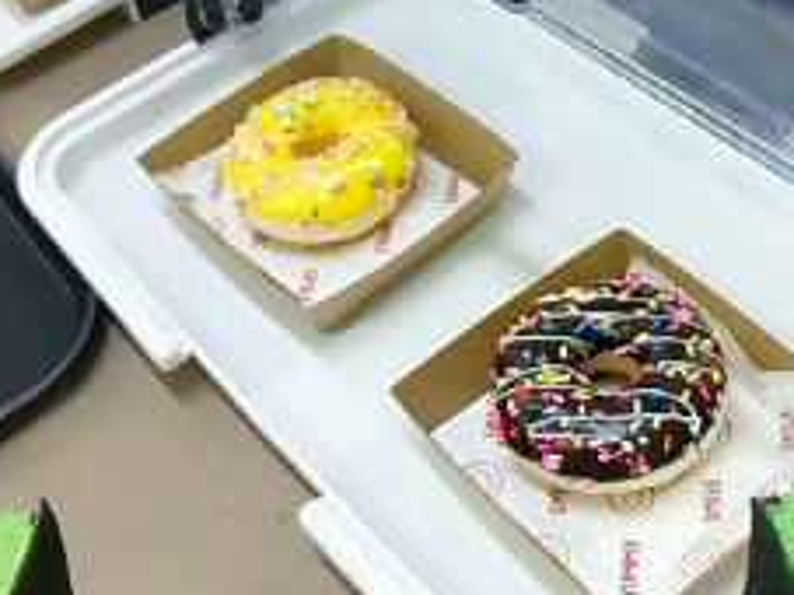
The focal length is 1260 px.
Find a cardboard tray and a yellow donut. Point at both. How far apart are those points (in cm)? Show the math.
Cardboard tray: at (452, 131), depth ≈ 60.1 cm
Yellow donut: at (320, 159), depth ≈ 58.6 cm
Offset across the image ≈ 6.3 cm
Depth offset = 60.1 − 58.6 = 1.5 cm
Distance = √(offset across the image² + depth offset²) = √(6.3² + 1.5²) = 6.5 cm
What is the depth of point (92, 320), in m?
0.56
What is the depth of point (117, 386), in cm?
54.6
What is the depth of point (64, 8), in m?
0.71
